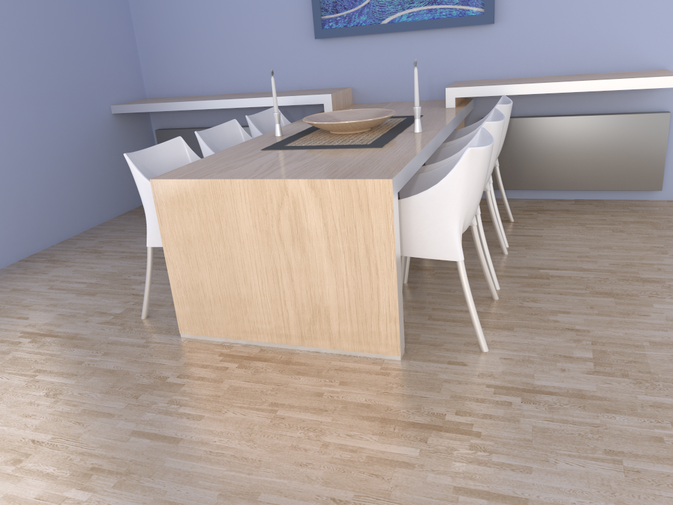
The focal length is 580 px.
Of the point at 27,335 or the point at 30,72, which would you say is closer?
the point at 27,335

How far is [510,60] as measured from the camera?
3.90 m

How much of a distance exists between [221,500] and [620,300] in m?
1.91

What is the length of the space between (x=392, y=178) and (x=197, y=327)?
111cm

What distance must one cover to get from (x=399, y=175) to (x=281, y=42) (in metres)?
2.69

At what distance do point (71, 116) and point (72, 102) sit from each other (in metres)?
0.10

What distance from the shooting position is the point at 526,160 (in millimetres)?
4019

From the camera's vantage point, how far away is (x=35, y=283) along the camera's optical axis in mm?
3373

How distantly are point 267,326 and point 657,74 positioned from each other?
271 centimetres

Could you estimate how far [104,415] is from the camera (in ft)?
6.79

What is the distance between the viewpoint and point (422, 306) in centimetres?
269

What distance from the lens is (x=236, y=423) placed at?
77.5 inches

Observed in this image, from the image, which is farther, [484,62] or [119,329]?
[484,62]

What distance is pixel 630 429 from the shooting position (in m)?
1.78

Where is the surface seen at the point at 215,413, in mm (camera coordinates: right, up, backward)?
(-422, -561, -2028)

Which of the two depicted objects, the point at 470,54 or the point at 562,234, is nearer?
the point at 562,234

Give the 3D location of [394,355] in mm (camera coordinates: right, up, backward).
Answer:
(223, -399, -2259)

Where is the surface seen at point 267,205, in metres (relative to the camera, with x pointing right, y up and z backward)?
(-0.26, 0.18, -2.21)

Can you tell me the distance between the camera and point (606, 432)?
1.77 meters

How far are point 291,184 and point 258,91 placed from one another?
2.67 m

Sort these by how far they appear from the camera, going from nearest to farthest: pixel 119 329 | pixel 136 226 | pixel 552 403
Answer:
pixel 552 403 → pixel 119 329 → pixel 136 226

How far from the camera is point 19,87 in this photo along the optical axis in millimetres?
3739

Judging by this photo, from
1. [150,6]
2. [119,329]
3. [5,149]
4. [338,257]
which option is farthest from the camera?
[150,6]
